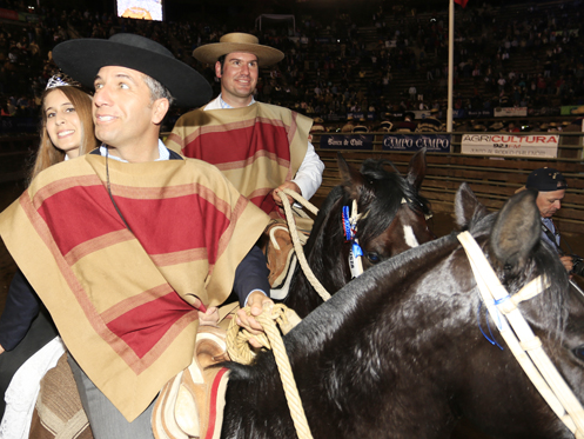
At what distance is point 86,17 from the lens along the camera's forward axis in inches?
1041

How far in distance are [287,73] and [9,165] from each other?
2108 cm

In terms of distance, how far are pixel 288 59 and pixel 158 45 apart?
108ft

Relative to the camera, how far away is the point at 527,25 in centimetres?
3031

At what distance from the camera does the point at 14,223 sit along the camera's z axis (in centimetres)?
139

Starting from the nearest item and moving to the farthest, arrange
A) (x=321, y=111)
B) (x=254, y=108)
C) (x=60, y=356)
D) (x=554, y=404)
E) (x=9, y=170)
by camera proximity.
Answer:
(x=554, y=404)
(x=60, y=356)
(x=254, y=108)
(x=9, y=170)
(x=321, y=111)

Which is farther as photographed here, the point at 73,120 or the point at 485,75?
the point at 485,75

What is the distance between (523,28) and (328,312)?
3496cm

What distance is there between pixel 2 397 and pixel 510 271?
193 cm

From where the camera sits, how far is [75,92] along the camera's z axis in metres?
2.18

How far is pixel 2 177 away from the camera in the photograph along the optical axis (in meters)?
13.1

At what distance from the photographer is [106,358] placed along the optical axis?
133cm

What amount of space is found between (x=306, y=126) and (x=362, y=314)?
8.30 feet

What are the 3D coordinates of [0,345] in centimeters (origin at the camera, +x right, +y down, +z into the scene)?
(-119, 52, 168)

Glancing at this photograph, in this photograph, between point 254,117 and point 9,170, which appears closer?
point 254,117

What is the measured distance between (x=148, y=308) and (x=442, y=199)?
10.2 m

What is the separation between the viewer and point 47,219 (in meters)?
1.41

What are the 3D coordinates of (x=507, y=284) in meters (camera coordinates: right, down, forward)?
(0.51, 0.16, 1.10)

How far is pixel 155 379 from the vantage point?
131 centimetres

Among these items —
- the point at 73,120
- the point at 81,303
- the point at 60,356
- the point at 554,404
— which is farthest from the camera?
the point at 73,120

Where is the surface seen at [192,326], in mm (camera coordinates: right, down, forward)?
(-336, 358, 1433)

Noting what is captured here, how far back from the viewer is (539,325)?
111cm

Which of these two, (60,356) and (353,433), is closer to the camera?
(353,433)
